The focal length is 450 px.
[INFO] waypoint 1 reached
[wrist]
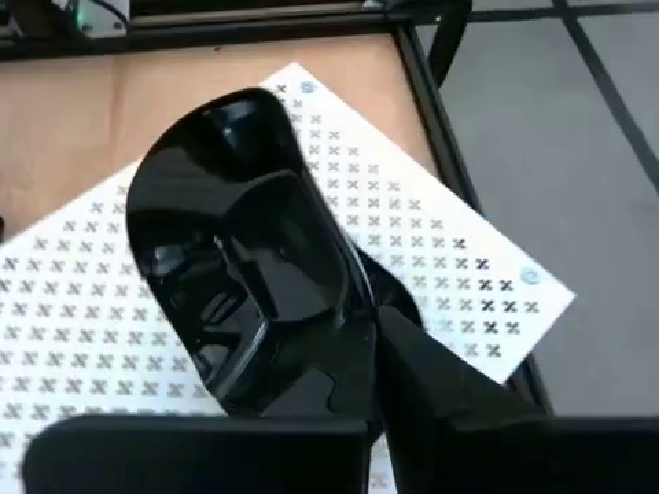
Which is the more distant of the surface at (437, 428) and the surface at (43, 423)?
surface at (43, 423)
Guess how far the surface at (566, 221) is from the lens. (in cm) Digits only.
137.7
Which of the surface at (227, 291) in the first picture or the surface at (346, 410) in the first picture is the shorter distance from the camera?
surface at (346, 410) in the first picture
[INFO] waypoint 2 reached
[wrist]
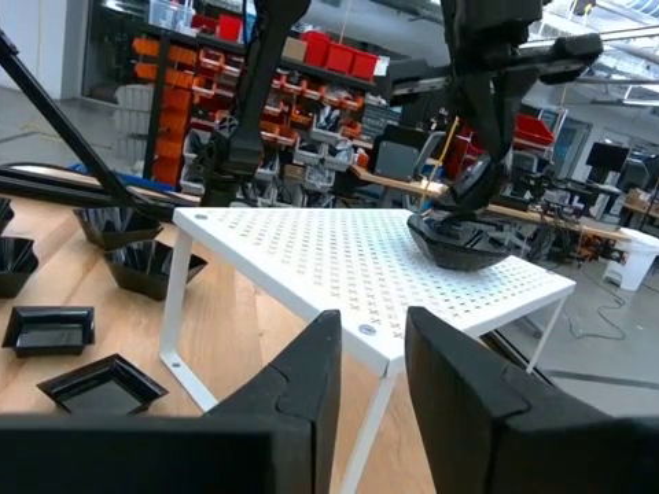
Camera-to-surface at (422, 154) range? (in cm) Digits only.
252.8
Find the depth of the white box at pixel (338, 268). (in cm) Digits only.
31.4
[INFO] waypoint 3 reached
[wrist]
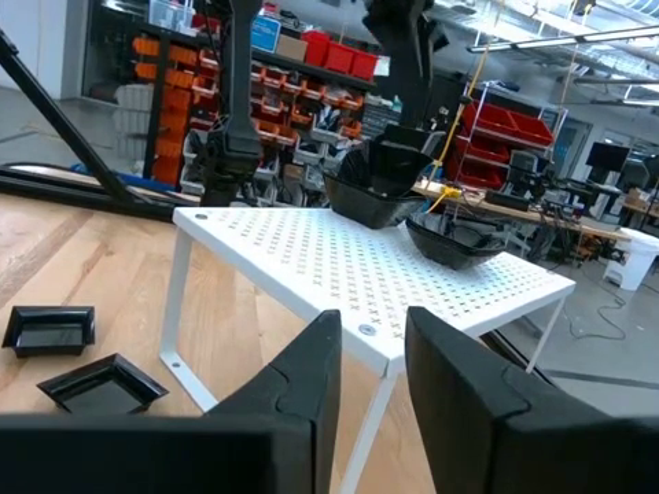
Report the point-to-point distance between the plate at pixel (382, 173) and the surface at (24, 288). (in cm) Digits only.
38.0
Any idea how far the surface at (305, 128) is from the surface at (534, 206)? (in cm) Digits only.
155.8
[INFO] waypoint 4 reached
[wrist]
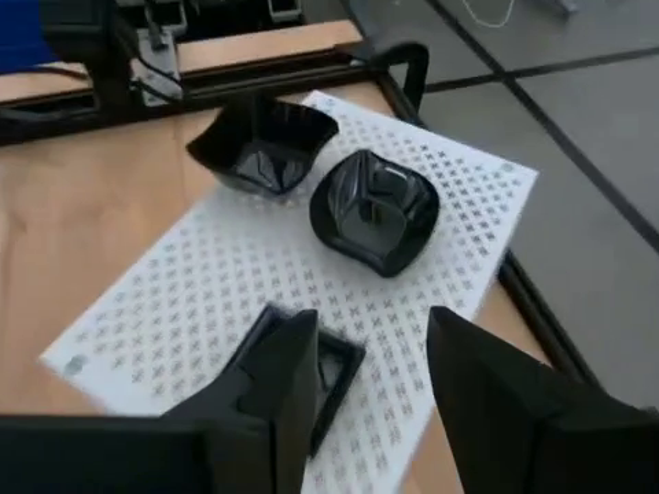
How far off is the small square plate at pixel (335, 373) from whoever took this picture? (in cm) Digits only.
23.5
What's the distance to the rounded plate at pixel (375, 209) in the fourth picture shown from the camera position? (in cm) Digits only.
30.0
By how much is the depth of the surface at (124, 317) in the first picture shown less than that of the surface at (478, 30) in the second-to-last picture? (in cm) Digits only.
433.5
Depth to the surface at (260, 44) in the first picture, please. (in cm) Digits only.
47.8
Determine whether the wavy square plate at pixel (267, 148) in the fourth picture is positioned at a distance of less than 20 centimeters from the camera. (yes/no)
no
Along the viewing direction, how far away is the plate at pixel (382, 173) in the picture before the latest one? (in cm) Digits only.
47.2
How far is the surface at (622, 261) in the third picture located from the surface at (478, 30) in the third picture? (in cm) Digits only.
272.6
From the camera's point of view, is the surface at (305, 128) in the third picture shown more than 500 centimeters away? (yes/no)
no
